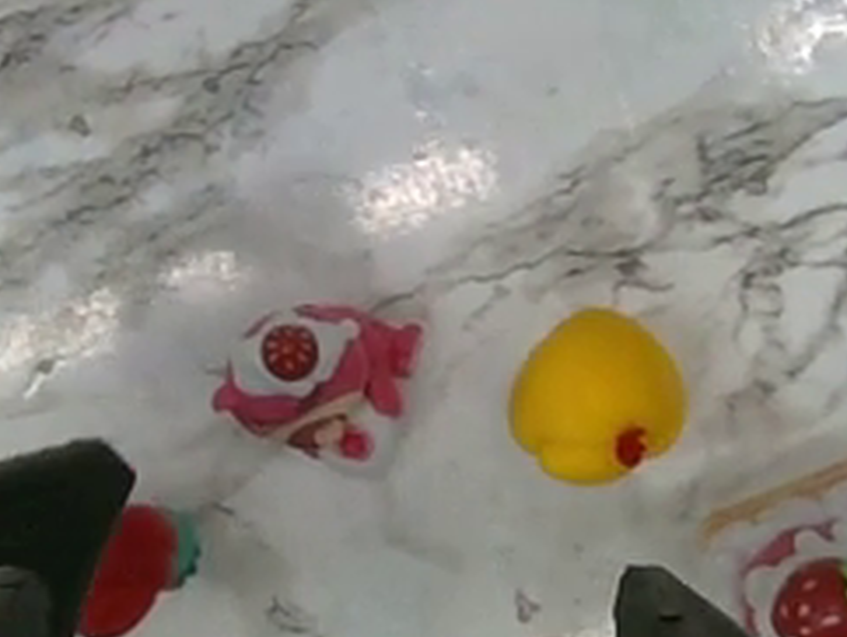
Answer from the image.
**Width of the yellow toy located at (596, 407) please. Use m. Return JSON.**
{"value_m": 0.040}

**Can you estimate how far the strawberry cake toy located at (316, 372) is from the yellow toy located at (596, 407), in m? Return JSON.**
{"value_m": 0.065}

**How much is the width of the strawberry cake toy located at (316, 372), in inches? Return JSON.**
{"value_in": 1.5}

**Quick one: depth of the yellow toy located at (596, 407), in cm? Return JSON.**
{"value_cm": 30.9}

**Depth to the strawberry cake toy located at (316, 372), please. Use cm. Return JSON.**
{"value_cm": 32.1}

